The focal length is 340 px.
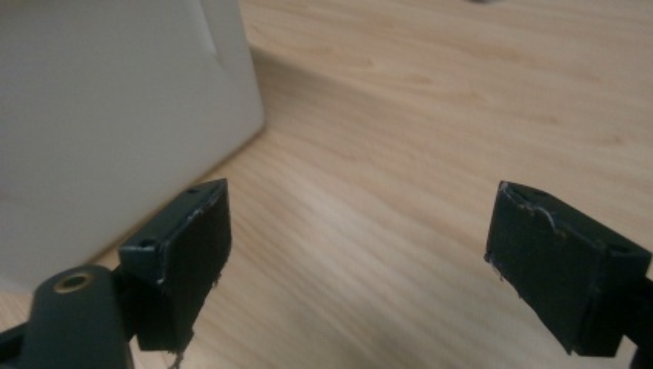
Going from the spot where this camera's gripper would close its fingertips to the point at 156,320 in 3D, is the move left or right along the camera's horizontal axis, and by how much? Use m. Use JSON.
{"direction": "left", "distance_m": 0.043}

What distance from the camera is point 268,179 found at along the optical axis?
7.68 inches

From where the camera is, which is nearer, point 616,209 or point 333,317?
point 333,317

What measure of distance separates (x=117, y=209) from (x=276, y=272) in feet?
0.272

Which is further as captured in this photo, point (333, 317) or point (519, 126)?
point (519, 126)

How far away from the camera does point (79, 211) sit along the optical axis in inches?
5.75

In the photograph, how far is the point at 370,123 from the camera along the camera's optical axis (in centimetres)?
21.8

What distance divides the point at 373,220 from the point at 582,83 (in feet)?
0.603

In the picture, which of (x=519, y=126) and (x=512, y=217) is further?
(x=519, y=126)

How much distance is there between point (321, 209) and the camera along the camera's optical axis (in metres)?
0.178

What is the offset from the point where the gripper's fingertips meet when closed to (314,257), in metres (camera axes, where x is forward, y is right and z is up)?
(0.048, -0.014, -0.029)

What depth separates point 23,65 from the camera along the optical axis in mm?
109

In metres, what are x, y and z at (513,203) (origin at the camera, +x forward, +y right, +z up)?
(0.082, 0.046, -0.005)

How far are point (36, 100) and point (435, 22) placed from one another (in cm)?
29.6

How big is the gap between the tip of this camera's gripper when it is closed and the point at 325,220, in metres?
0.063

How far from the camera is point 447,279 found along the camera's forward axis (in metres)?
0.148

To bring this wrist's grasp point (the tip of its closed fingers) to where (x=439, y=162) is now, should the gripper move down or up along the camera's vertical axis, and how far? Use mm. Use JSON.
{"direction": "up", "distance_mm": 19}

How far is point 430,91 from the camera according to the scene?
0.772 ft

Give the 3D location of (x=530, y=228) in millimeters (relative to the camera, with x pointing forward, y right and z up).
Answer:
(77, 48, -10)

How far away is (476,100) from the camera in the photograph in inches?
8.84

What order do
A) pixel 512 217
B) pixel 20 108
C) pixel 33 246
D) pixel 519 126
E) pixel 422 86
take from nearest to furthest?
pixel 512 217 < pixel 20 108 < pixel 33 246 < pixel 519 126 < pixel 422 86

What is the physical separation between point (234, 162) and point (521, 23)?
0.882 feet

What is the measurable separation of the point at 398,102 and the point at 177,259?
195 mm

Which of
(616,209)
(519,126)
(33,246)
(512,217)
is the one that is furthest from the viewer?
(519,126)

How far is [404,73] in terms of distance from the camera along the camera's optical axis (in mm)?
253

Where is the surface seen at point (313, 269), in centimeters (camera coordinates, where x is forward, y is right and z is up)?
(15.6, -0.6, -4.0)

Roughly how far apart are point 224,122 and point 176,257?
13.2cm
